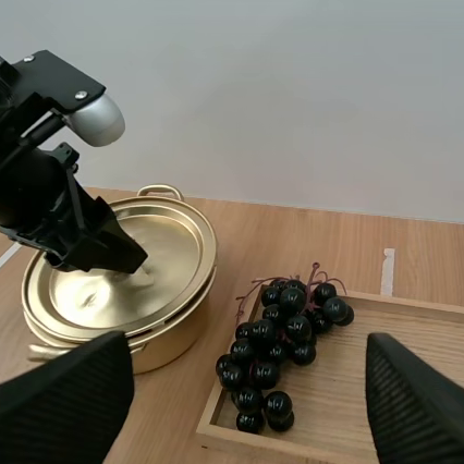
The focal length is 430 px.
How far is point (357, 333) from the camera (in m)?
0.39
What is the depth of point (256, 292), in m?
0.41
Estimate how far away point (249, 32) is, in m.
0.41
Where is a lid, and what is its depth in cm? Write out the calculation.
Location: (76, 306)
Opposite edges: (41, 327), (205, 218)
Size in the image = √((205 - 41)² + (327 - 218)²) = 197 px
Real size ≈ 16.4 cm
Distance = focal length × real size / size in the image = 430 × 16.4 / 197 = 35.8 cm
